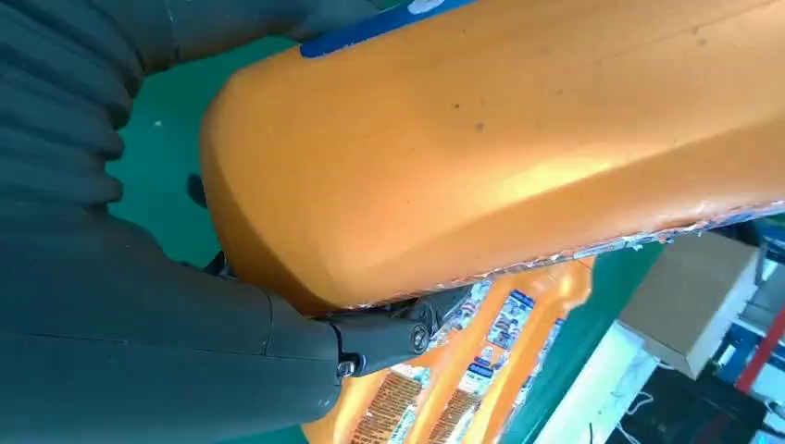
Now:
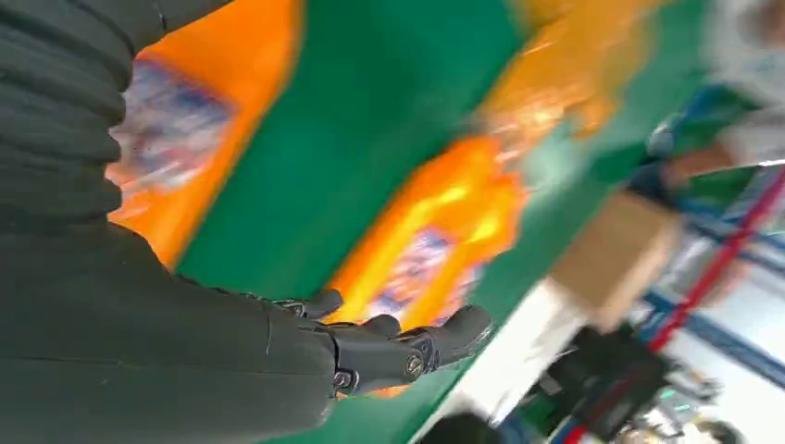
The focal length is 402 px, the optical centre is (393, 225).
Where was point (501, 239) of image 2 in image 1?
[583, 292]
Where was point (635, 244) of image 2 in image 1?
[718, 281]
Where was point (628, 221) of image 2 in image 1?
[705, 256]
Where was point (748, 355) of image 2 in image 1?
out of view
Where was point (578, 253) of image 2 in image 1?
[653, 294]
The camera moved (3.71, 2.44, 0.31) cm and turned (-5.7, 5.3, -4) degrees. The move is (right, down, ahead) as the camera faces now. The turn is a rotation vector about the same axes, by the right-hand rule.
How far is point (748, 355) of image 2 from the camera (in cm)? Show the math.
Match in image 1: out of view, so can't triangulate
Depth ~ 167.4 cm
